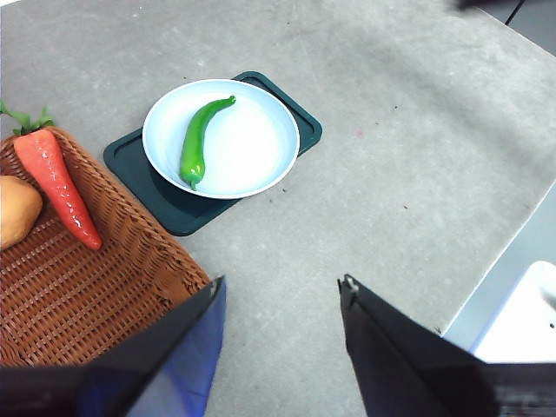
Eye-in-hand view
<question>From the camera's view, does putting your hand on the left side of the potato and pushing move the potato toward the pepper at x=192, y=162?</question>
<answer>yes</answer>
<question>Suppose the image were accidentally flipped horizontally. Would the potato then show up to the right or left of the pepper at x=192, y=162?</question>
<answer>right</answer>
<question>Which of left or right would make the claim 'the carrot isn't on the gripper's ___' the truth, judging by the camera view?</question>
<answer>right</answer>
<question>Scanning the gripper right-to-left across the camera view, does it line up with the carrot before or after crossing where it is now?</question>
<answer>after</answer>
